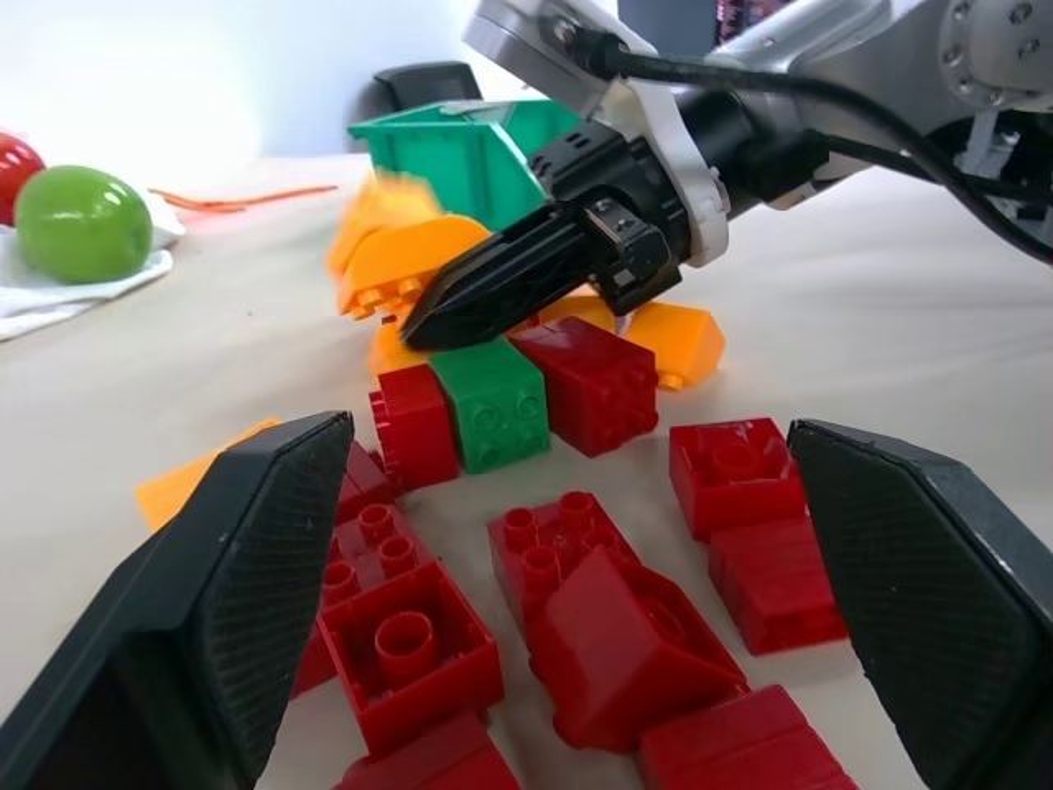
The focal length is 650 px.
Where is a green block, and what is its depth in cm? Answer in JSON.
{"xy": [497, 404], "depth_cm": 20.4}
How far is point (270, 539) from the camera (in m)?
0.07
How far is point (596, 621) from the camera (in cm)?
12.8
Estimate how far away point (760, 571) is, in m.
0.15
